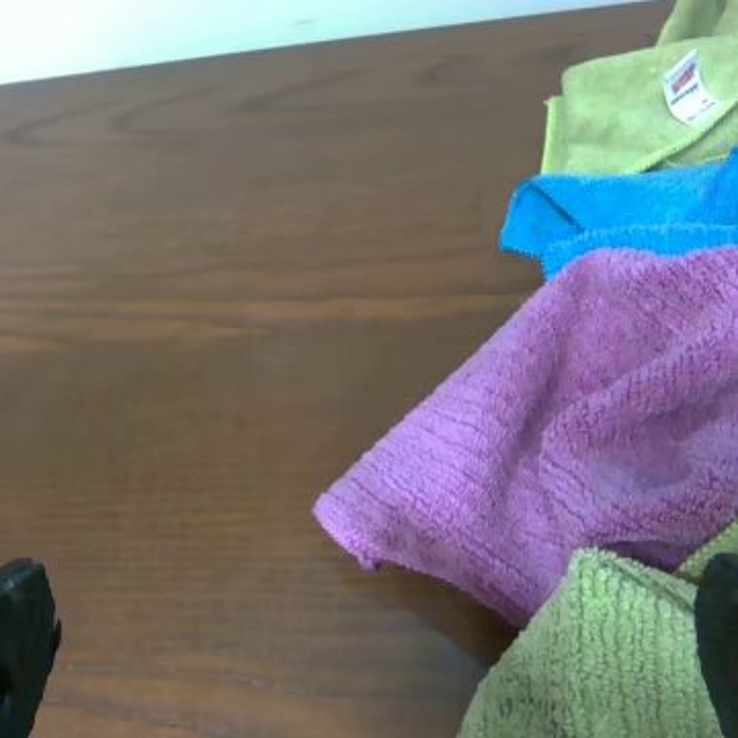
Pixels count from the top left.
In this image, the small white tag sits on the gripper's right.
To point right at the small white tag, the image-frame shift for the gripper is up.
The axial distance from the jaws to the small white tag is 29.2 centimetres.
